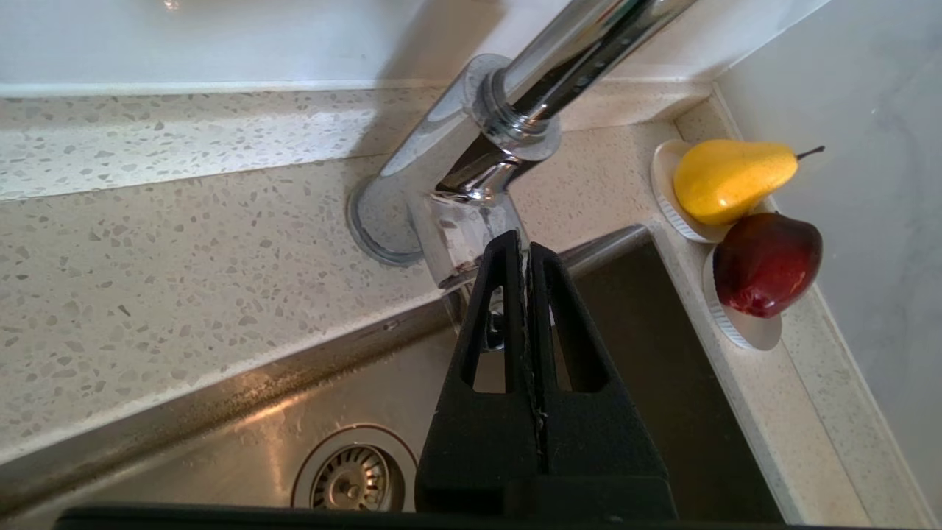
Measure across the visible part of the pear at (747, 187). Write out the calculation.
Real span ≈ 6.4 cm
Edge pixels: (746, 214), (750, 142)
Span in pixels = √((750 - 746)² + (214 - 142)²) = 72 px
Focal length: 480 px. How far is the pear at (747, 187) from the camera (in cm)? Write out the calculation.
Distance from the camera = focal length · real span / span in pixels = 480 · 6.4 / 72 = 42.7 cm
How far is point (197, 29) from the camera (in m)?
0.150
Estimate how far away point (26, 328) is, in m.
0.164
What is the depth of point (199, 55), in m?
0.161
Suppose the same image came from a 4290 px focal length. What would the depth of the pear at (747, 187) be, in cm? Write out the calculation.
Distance from the camera = focal length · real span / span in pixels = 4290 · 6.4 / 72 = 381.3 cm
